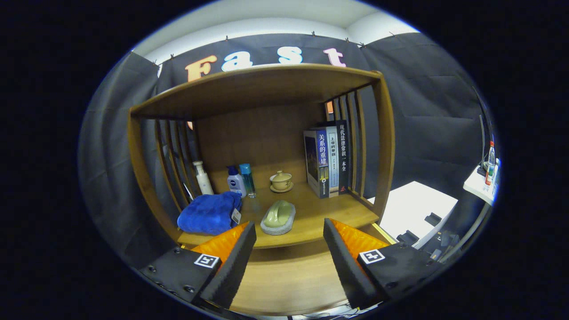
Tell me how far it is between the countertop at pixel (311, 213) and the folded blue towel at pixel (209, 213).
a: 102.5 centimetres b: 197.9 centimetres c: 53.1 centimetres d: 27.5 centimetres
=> d: 27.5 centimetres
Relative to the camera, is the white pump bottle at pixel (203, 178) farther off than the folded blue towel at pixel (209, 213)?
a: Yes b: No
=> a: Yes
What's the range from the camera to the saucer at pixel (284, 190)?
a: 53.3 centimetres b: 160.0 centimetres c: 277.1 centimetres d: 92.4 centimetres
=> a: 53.3 centimetres
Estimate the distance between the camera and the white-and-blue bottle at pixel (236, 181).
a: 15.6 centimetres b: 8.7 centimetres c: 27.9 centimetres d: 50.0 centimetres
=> d: 50.0 centimetres
